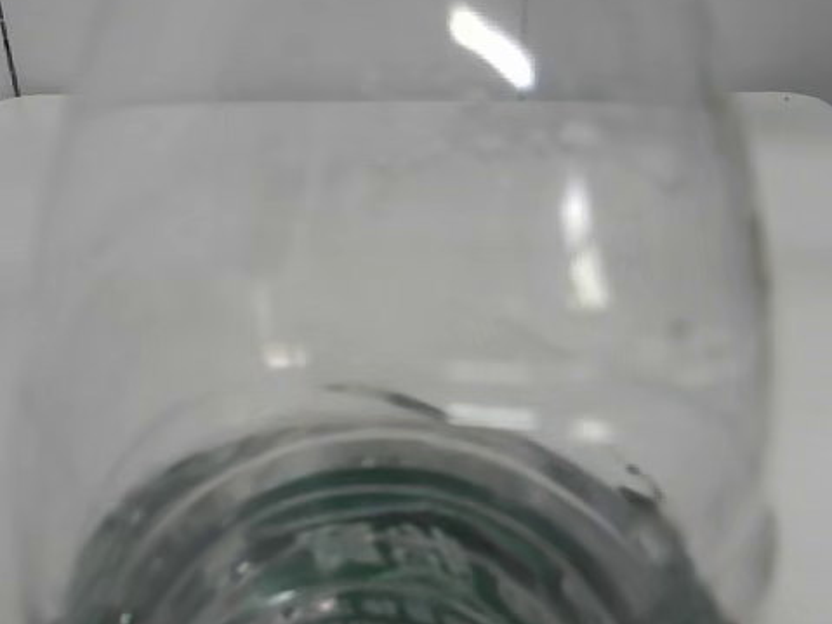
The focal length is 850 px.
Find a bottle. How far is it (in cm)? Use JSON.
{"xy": [462, 254], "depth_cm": 37.5}
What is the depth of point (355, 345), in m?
0.307
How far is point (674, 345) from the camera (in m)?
0.307
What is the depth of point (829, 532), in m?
0.215
